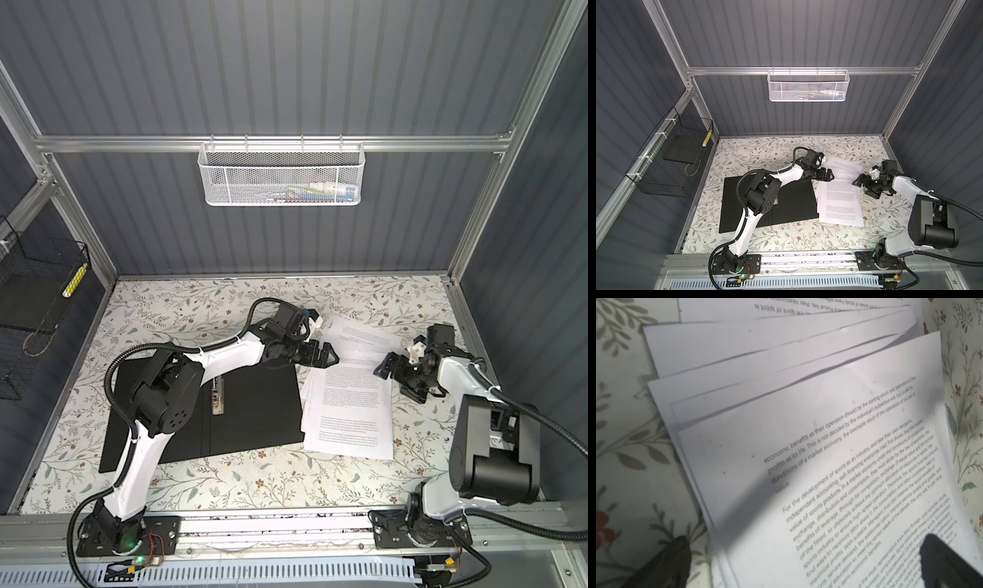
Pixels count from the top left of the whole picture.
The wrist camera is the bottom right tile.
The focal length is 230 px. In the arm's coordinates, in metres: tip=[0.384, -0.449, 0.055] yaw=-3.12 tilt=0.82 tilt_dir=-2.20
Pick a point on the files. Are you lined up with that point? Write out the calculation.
Files: pixel (796, 387)
Spot straight below the gripper: (767, 527)
Gap right in the image ≈ 0.016 m
Gap up in the image ≈ 0.072 m
Image right, in the arm's axes = (cos(yaw), sin(yaw)) = (cos(-3.12), sin(-3.12)) = (-1.000, -0.022)
Image up, in the arm's axes = (-sin(yaw), cos(yaw)) = (0.022, -1.000)
Move = gap right × image right + gap up × image up = 0.016 × (-1.000, -0.022) + 0.072 × (0.022, -1.000) = (-0.014, -0.072) m
Goal = tip + move = (0.384, -0.449) + (-0.014, -0.072) = (0.370, -0.521) m
Distance to move = √((-0.014)² + (-0.072)²) = 0.073 m
Lined up (within 0.02 m)? 0.073 ≥ 0.02, so no
